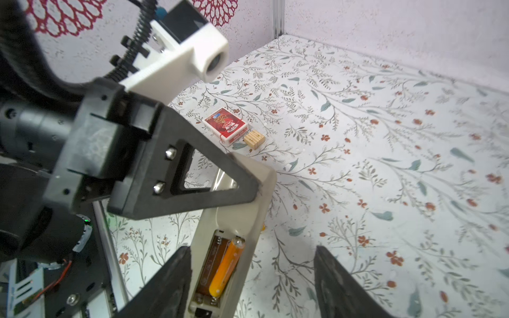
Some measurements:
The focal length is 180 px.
Q: Does moving the orange battery at pixel [236, 247] to where the small tan wooden block at pixel [253, 138] is mean moving it farther from the camera or closer to the camera?
A) closer
B) farther
A: B) farther
Q: Along the image's horizontal axis, which side of the jaws does the orange battery at pixel [236, 247] fall on?
A) right
B) left
A: B) left
Q: Direction in the image for moving the orange battery at pixel [236, 247] to the small tan wooden block at pixel [253, 138]? Pick up or down.
A) up
B) down
A: A) up
